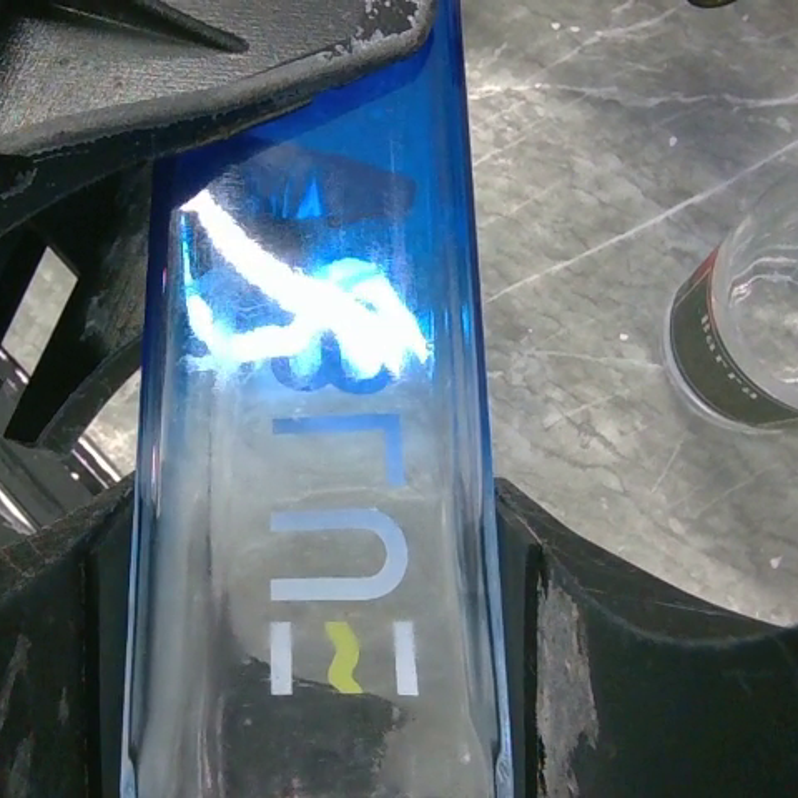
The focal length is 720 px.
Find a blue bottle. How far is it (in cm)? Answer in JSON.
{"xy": [313, 680], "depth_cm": 10.6}
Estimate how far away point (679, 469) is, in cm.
36.8
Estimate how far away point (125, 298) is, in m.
0.173
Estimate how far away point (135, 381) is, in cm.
43.8
